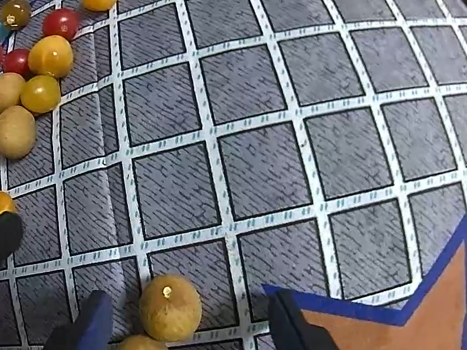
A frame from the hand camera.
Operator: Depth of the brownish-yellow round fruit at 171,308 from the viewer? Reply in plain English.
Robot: Roughly 11.5 cm.
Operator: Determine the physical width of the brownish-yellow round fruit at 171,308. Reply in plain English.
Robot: 2.4 cm or so.
